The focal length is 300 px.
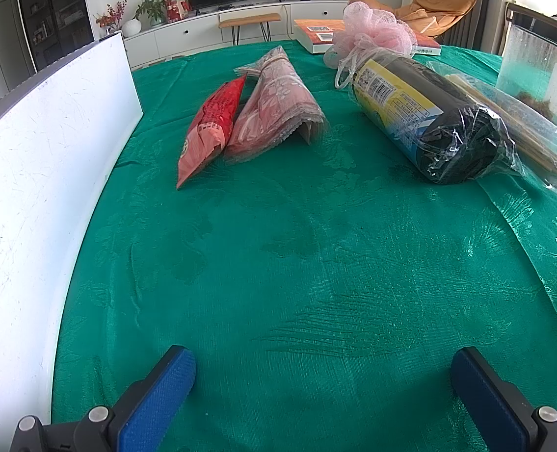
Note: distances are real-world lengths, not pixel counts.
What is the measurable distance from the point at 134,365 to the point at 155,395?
4.1 cm

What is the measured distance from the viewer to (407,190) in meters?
0.162

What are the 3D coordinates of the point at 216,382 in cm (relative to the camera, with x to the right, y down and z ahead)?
(-2.6, 5.9, 10.3)

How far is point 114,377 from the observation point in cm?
10.7

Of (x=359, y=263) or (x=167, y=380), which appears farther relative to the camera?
(x=359, y=263)

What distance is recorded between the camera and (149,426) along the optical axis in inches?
2.74

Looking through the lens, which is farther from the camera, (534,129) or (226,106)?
(226,106)

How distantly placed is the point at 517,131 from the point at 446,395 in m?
0.163

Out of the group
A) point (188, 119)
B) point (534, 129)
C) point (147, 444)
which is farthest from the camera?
point (188, 119)

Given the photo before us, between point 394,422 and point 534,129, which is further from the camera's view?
point 534,129

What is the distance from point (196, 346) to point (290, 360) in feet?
0.130

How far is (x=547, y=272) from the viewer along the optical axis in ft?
0.367

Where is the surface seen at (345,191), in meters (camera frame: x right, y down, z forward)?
(0.037, -0.019, 0.165)

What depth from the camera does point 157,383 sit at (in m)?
0.082

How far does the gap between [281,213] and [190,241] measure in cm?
5.0

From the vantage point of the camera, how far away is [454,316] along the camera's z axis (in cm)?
10.7

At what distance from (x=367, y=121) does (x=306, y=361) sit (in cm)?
18.4

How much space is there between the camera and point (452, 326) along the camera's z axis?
105 millimetres

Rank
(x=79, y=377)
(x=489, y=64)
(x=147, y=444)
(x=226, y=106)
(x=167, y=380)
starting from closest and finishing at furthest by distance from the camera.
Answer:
(x=147, y=444)
(x=167, y=380)
(x=79, y=377)
(x=226, y=106)
(x=489, y=64)

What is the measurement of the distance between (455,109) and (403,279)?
93mm

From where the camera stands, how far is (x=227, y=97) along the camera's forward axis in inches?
8.38

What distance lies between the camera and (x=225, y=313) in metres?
0.123

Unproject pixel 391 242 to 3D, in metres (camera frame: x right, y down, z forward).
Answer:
(0.054, 0.007, 0.138)
